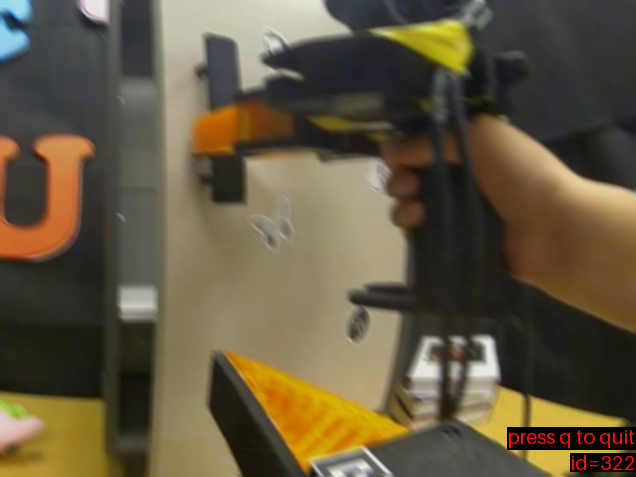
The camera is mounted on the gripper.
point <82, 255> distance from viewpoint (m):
0.76
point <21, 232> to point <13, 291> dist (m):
0.14
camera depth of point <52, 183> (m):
0.74
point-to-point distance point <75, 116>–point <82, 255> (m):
0.32
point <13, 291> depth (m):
0.72
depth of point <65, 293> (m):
0.76
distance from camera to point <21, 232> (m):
0.72
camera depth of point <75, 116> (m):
0.77
